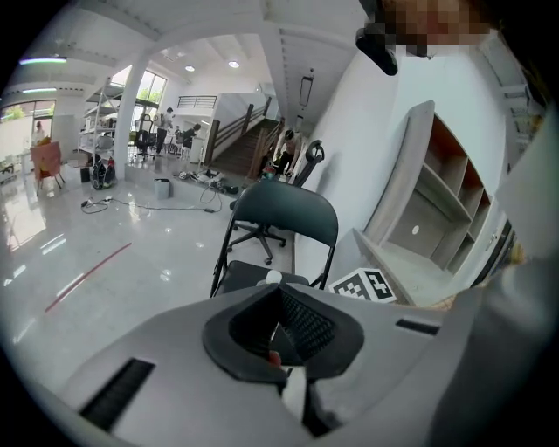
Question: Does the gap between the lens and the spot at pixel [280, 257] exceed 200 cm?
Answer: No

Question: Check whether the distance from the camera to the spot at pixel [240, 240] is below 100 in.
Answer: Yes

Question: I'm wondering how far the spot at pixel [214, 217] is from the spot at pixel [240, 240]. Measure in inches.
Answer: approx 25.4 in

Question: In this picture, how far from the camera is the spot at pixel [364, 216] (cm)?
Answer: It's roughly 50.8 cm from the lens.

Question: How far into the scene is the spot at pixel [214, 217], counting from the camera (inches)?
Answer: Depth: 62.9 in.

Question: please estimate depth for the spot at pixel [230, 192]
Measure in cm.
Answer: It's about 174.1 cm away.

